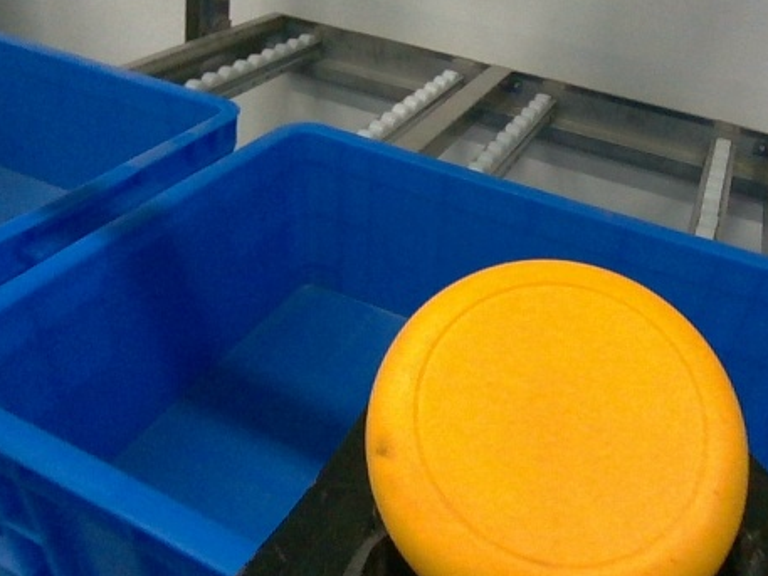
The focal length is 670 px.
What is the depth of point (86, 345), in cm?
39.0
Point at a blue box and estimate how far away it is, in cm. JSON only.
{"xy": [220, 318], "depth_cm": 50.5}
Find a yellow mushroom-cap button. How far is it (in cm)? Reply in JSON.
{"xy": [557, 447], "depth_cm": 6.1}
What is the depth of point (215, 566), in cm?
22.8
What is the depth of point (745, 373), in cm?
47.3
